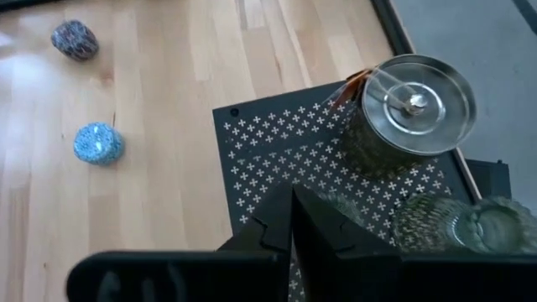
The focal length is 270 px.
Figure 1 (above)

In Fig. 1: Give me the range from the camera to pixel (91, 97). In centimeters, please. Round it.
47 centimetres
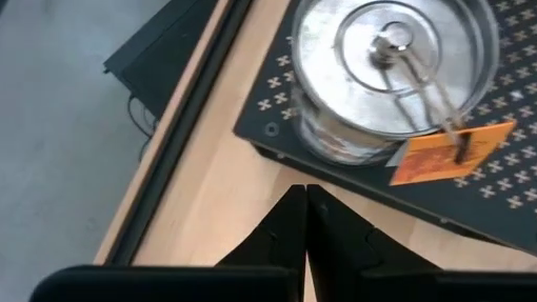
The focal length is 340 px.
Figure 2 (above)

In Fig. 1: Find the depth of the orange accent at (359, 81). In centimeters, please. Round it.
20 centimetres
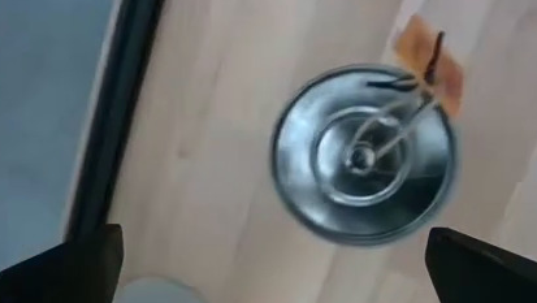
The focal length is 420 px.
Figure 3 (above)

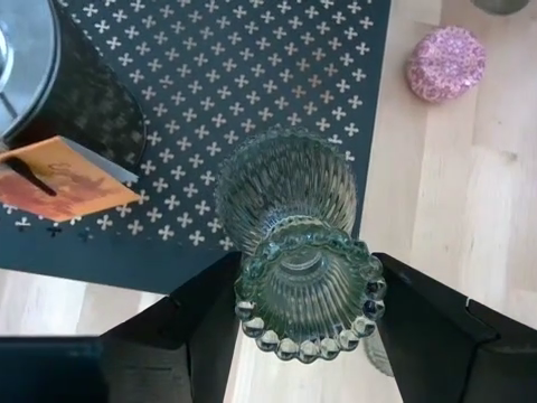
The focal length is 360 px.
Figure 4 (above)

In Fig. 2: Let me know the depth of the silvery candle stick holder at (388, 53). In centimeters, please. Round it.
13 centimetres
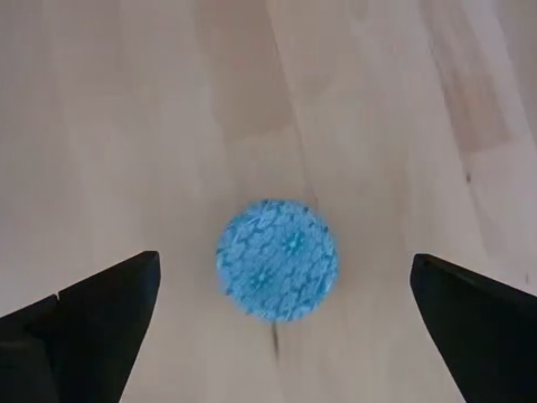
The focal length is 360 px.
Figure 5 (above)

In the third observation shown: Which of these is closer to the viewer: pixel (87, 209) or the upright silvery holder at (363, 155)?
the upright silvery holder at (363, 155)
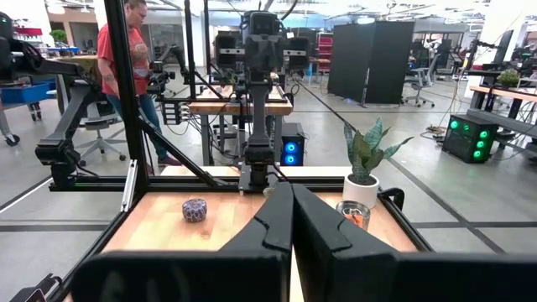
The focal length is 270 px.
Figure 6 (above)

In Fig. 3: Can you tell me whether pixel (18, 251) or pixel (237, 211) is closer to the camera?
pixel (237, 211)
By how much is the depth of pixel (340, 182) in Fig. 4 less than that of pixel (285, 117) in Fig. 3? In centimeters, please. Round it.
5 centimetres
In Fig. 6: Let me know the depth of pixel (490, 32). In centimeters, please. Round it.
362 centimetres
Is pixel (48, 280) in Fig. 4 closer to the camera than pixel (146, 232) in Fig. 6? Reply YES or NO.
YES
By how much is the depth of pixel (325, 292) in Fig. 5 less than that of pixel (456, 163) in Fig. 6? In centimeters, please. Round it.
302 centimetres
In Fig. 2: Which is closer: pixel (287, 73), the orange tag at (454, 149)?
the orange tag at (454, 149)
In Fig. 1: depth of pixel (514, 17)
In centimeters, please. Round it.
142 centimetres
